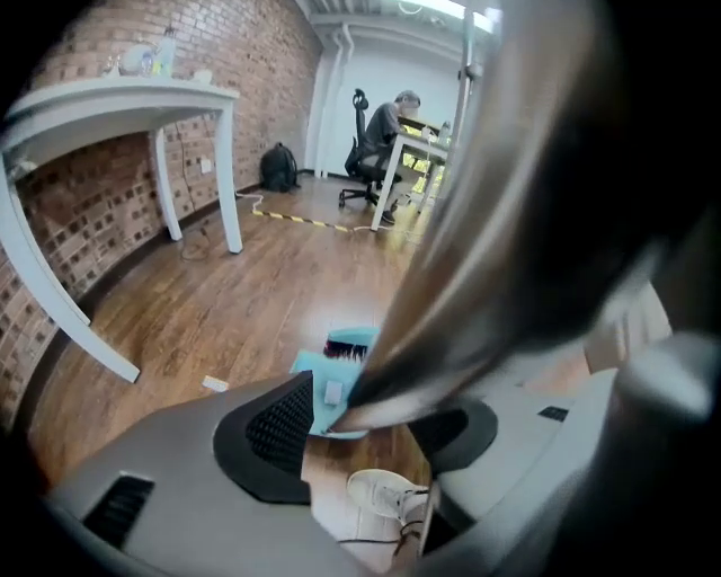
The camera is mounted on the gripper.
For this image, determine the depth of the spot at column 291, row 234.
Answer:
The spot at column 291, row 234 sits about 103.2 centimeters away.
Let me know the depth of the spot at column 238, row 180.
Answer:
It's about 123.1 centimeters away.
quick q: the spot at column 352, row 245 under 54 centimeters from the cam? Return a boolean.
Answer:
False
